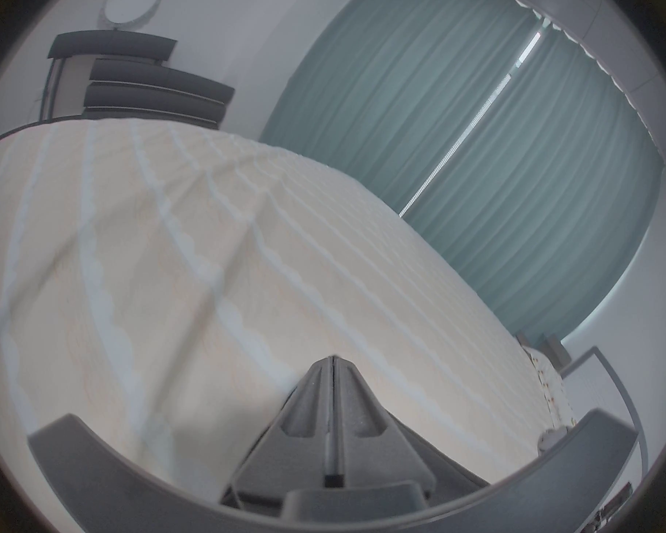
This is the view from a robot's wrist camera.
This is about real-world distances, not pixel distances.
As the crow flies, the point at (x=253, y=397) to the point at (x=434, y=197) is one hundred forty-one centimetres.
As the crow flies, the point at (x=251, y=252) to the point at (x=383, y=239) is thirty-six centimetres.
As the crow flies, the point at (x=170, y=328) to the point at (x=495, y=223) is one hundred fifty-three centimetres.
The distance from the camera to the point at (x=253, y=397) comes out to nine centimetres.
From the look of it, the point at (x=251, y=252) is seventeen centimetres from the camera.
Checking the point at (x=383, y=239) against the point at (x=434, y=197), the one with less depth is the point at (x=383, y=239).
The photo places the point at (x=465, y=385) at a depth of twenty-one centimetres.
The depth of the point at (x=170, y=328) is eight centimetres.
